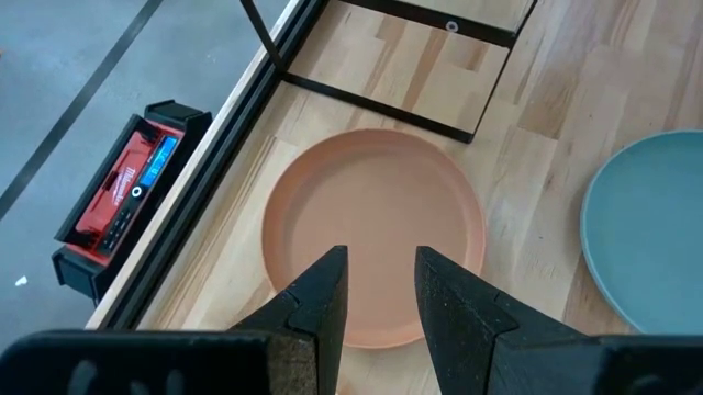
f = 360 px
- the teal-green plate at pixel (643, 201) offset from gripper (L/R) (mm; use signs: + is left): -233
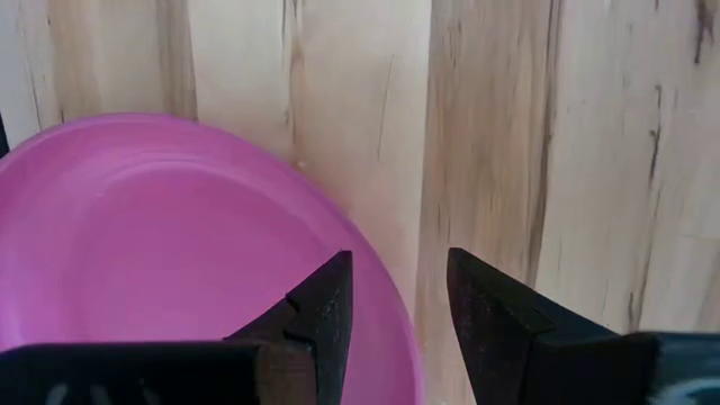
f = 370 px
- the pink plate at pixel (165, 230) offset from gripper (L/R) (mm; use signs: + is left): +94
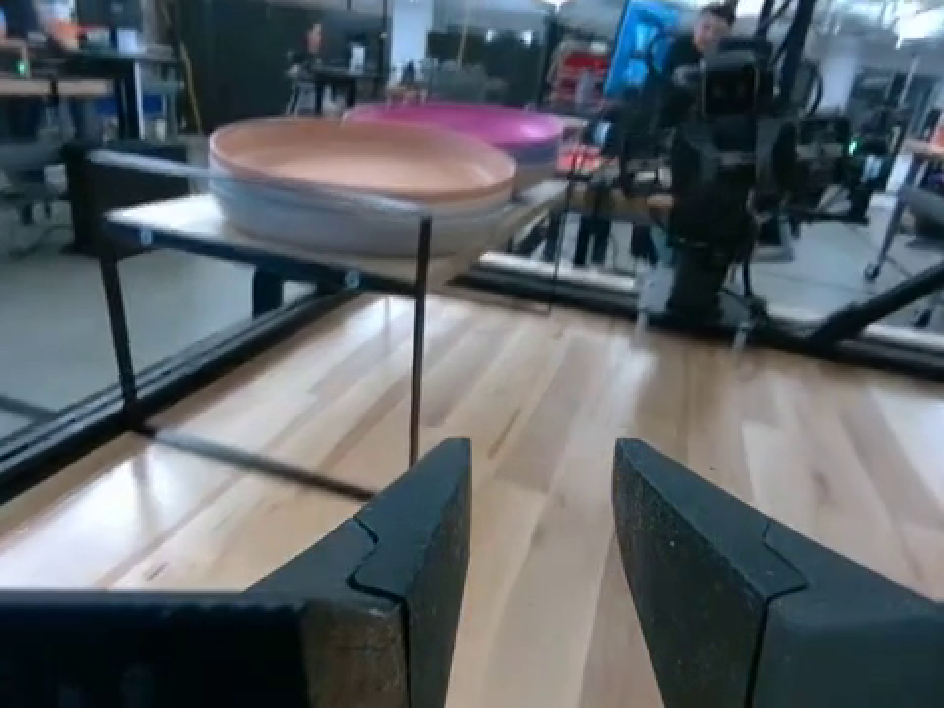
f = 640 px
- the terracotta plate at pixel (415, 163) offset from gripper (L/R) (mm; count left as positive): +65
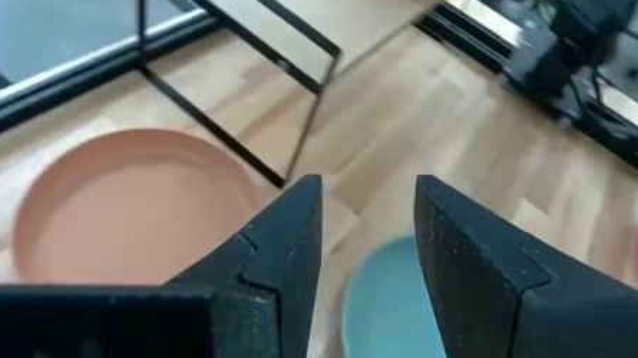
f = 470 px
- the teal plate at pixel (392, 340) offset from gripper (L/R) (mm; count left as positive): -38
